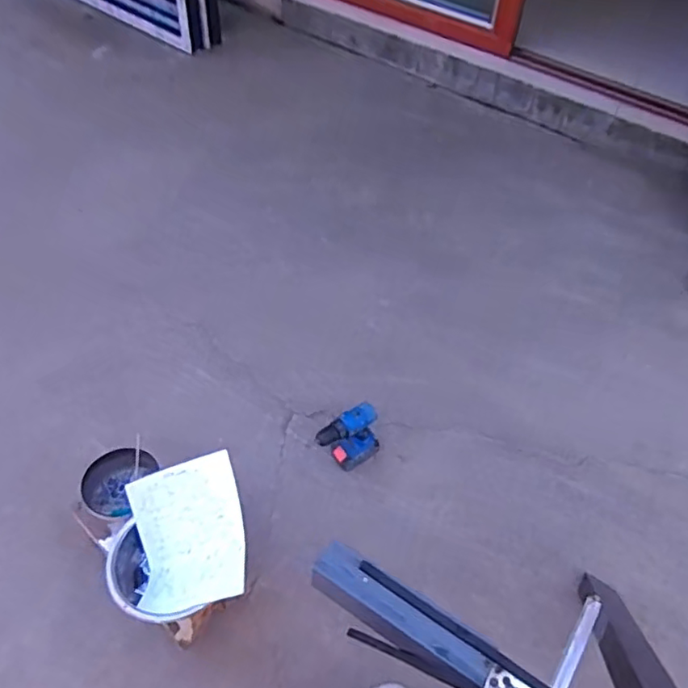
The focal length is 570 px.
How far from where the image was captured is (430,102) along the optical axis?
8.442ft

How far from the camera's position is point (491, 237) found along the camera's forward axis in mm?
2183

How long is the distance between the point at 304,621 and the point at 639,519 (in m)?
0.91

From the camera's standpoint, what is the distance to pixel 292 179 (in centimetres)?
225.2

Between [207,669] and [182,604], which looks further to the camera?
[207,669]

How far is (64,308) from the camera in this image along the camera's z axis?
1886 mm

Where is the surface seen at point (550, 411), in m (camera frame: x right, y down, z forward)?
(0.623, 0.204, 1.734)

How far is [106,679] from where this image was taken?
4.348 ft

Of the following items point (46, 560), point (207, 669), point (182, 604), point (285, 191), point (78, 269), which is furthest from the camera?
point (285, 191)

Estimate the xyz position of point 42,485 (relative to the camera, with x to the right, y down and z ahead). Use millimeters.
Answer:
(-857, 403, 1632)

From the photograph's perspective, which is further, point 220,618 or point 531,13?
point 531,13

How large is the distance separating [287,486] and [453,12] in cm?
220.3

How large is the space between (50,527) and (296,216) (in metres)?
1.29

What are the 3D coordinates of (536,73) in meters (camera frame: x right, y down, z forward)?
(0.833, -1.168, 2.483)

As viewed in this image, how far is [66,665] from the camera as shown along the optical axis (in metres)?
1.36

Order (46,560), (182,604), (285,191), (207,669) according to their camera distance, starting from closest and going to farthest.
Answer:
(182,604) → (207,669) → (46,560) → (285,191)

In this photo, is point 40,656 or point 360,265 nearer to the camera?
point 40,656

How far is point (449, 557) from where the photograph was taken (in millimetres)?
1459

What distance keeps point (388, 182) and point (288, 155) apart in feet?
1.37

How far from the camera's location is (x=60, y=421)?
1720 mm

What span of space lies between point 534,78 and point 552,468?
175.4 centimetres

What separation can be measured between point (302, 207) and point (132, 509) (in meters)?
1.33

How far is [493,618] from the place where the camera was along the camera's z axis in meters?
1.40
